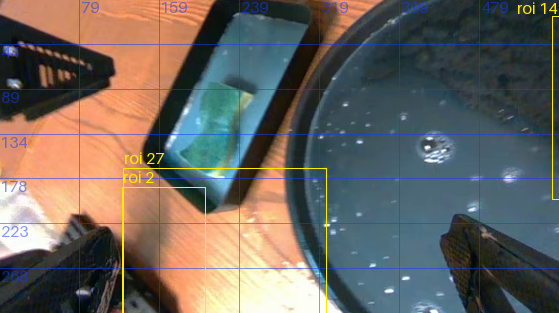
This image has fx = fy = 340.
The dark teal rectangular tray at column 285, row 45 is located 0.362 m from the end effector's fingertips.
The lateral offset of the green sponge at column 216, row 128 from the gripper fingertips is 0.073 m left.
